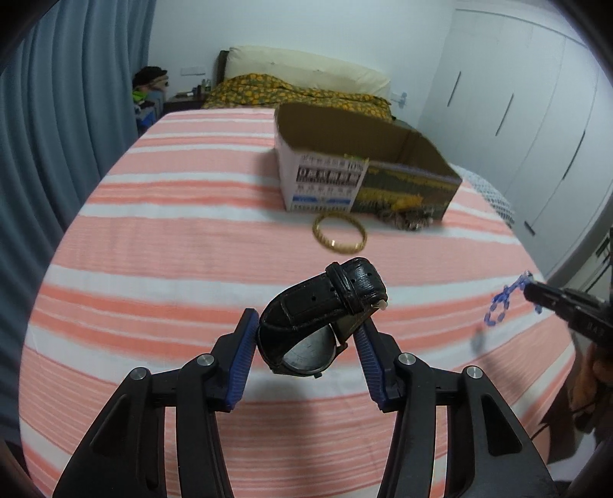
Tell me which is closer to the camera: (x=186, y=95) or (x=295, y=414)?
(x=295, y=414)

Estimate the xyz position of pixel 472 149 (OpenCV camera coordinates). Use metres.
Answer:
(1.664, -1.035, 1.737)

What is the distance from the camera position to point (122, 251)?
0.667 ft

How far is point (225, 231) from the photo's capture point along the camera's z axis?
0.828 ft

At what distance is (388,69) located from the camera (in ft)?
6.234

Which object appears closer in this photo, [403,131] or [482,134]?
[403,131]

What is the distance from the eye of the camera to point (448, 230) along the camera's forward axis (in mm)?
351

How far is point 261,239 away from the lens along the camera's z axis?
0.256 meters

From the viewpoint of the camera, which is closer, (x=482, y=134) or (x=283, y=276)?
(x=283, y=276)

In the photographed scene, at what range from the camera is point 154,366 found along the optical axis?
0.143 metres

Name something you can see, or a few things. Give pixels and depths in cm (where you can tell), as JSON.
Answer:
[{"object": "sheet", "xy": [172, 249], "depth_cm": 22.2}, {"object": "watch", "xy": [322, 326]}]

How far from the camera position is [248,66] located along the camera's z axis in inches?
63.30

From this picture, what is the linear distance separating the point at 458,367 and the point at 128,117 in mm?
2123

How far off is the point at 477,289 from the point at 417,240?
11.9 cm

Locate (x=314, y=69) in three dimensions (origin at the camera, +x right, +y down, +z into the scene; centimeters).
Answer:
(9.3, -175.0, 173.8)

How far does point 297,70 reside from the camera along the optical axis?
172.0 centimetres

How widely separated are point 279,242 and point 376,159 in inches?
13.47

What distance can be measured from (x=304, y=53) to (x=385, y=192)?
227.0 centimetres
